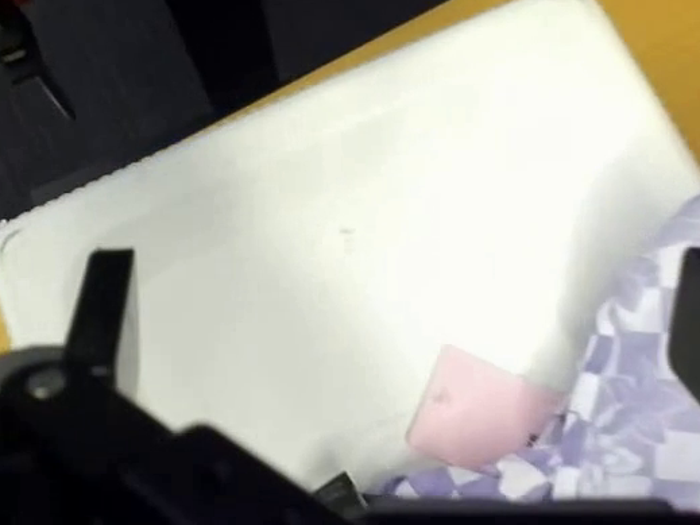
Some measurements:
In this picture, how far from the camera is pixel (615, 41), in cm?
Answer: The camera is 39.6 centimetres from pixel (615, 41).
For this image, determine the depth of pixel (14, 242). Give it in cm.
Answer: I'd estimate 38.9 centimetres.
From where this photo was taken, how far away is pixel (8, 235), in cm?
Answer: The camera is 39.1 centimetres from pixel (8, 235).
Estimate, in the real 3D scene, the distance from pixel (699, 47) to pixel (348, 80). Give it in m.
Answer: About 0.261 metres apart.
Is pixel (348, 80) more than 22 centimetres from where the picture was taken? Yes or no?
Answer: yes
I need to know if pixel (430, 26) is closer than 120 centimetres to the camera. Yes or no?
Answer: yes
